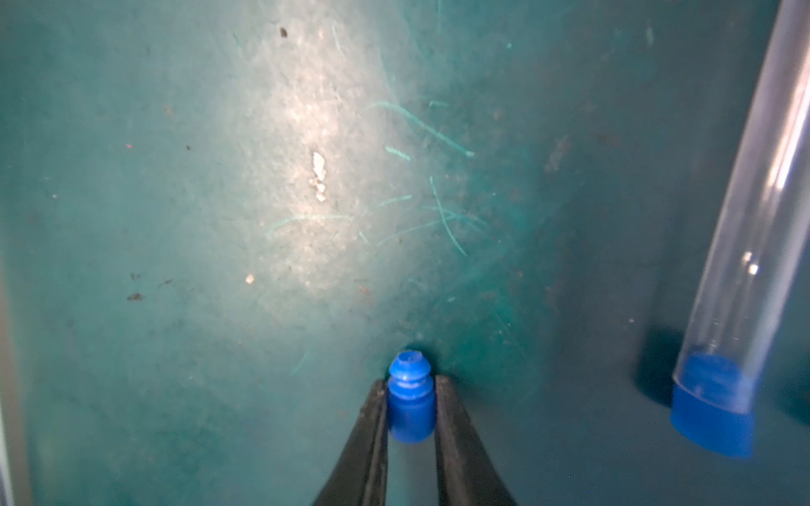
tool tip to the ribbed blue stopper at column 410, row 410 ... 1 centimetre
